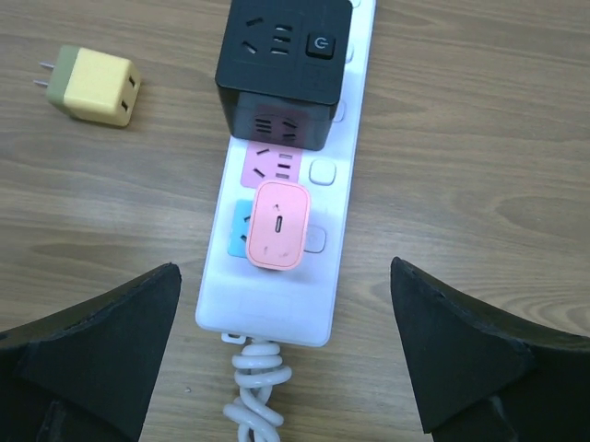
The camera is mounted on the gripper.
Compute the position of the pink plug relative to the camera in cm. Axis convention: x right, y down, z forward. (-0.8, -0.2, 17.9)
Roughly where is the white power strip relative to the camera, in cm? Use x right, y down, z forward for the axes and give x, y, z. (-2.9, 4.3, 20.8)
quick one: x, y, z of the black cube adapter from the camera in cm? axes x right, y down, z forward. (-0.8, -6.9, 16.9)
